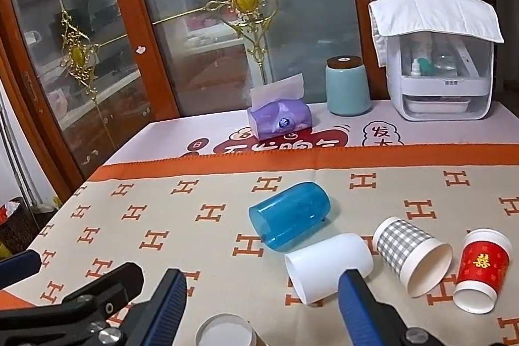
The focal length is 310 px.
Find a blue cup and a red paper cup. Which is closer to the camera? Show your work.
Blue cup: at (284, 216), depth ≈ 40.9 cm
Red paper cup: at (486, 248), depth ≈ 27.0 cm
Comparison: 27.0 < 40.9
Closer: red paper cup
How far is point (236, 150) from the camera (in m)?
0.699
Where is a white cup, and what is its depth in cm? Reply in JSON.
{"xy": [315, 268], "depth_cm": 32.6}
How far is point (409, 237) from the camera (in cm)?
31.6
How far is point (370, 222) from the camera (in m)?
0.434
